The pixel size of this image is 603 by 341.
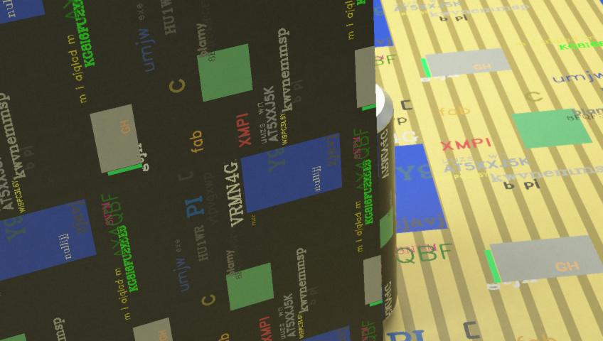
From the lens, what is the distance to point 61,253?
15.45 inches

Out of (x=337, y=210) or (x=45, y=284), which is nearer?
(x=45, y=284)

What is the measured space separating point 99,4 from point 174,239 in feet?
0.32

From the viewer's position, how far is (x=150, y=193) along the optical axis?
0.39 meters

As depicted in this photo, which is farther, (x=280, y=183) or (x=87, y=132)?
(x=280, y=183)

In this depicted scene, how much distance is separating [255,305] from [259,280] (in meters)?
0.01

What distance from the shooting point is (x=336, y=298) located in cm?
45.2

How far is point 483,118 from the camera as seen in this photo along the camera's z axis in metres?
0.72

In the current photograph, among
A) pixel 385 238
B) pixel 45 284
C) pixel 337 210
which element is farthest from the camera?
pixel 385 238

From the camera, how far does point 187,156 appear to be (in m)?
0.39

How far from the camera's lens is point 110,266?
403 mm

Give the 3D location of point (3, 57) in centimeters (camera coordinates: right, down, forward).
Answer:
(-9.3, -3.5, 34.7)

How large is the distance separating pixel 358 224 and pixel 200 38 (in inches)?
4.29

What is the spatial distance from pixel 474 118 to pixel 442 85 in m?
0.05

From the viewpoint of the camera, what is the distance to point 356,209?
43.2 cm

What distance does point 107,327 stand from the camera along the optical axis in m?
0.42

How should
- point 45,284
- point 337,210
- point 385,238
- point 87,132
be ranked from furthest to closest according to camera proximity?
point 385,238
point 337,210
point 45,284
point 87,132

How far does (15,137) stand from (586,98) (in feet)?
1.52

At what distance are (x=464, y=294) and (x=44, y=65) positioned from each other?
296mm

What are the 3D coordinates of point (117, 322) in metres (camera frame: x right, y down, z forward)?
(-0.069, 0.058, 0.418)

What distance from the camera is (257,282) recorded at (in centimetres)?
43.2

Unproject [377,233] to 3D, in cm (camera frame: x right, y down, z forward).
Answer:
(3.1, 2.5, 44.2)

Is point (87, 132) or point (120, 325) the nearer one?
point (87, 132)
